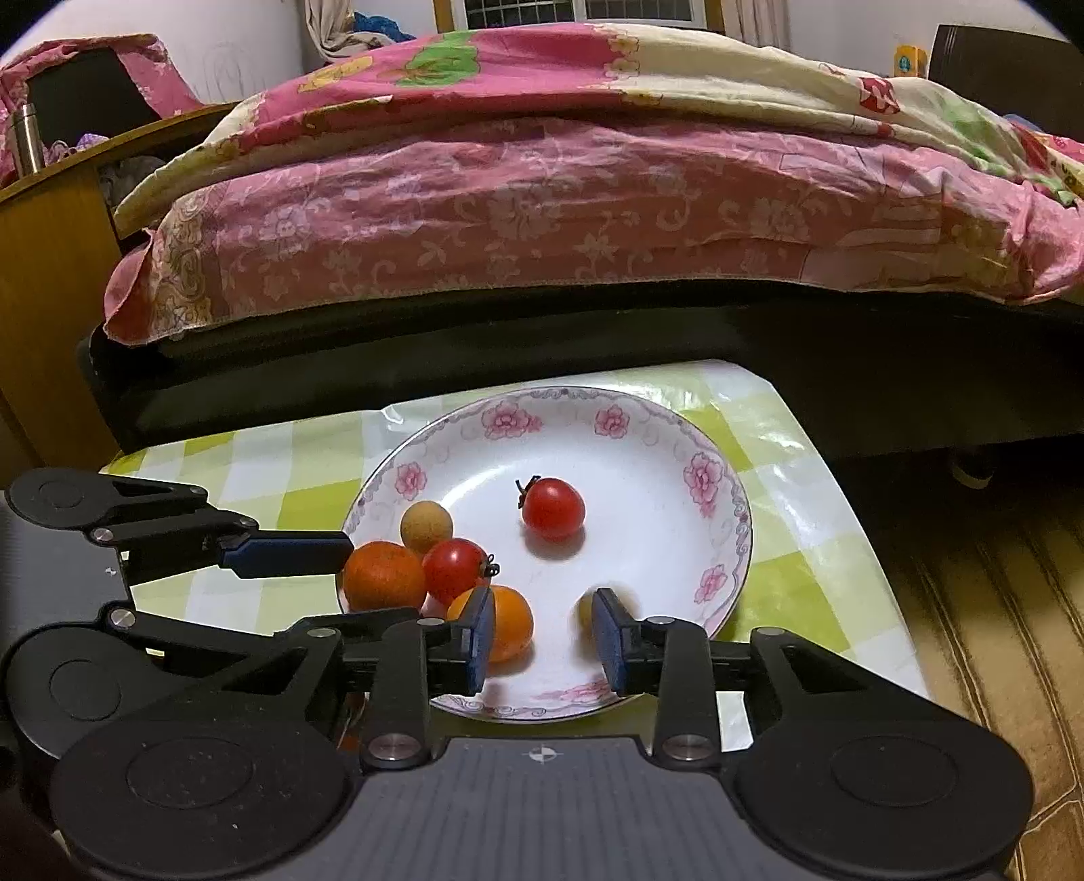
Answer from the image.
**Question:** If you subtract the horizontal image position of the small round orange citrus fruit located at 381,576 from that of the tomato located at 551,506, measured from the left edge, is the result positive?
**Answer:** yes

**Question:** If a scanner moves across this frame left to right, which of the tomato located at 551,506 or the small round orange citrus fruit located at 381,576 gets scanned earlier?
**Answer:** the small round orange citrus fruit

